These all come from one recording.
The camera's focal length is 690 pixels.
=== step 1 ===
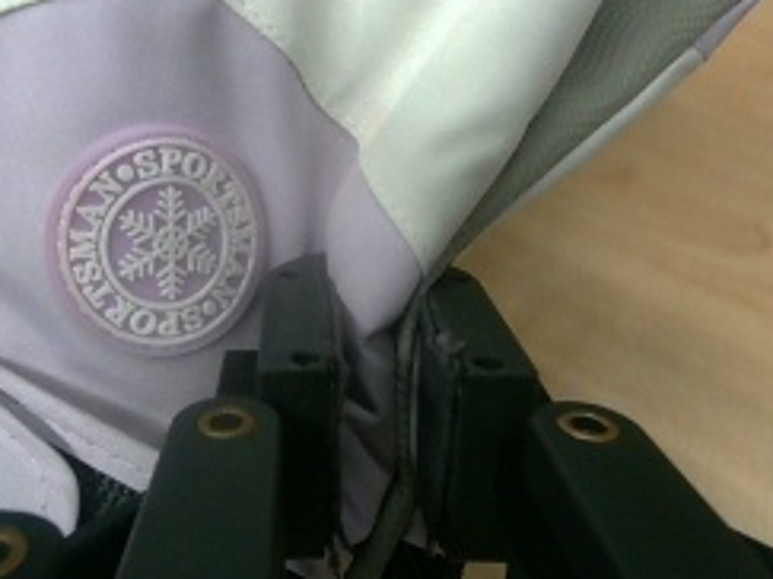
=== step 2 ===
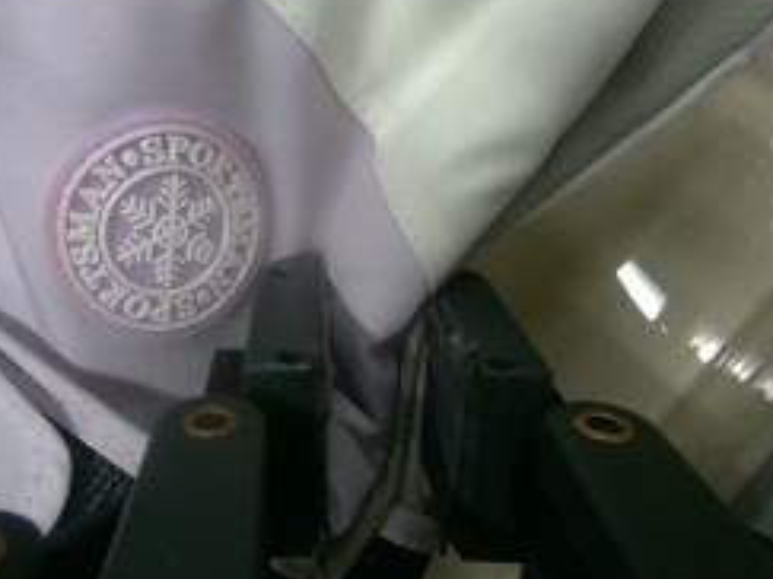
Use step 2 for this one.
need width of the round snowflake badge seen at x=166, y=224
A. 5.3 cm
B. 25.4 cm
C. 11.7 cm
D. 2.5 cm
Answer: D.
